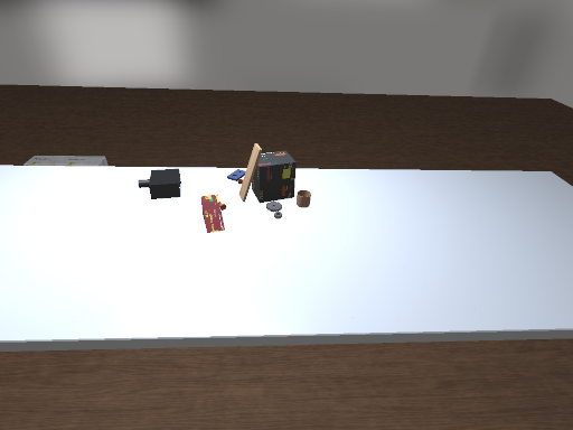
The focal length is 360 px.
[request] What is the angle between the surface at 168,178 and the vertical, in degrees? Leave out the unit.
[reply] 89
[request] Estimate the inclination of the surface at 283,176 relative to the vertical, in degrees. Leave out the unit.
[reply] 0
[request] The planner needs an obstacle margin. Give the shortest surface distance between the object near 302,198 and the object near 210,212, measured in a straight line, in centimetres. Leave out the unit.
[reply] 21.6
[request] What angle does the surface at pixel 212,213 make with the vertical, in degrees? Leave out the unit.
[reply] 55
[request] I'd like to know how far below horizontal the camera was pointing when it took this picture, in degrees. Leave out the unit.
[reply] 34
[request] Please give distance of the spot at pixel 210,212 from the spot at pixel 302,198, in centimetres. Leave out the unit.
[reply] 25.2
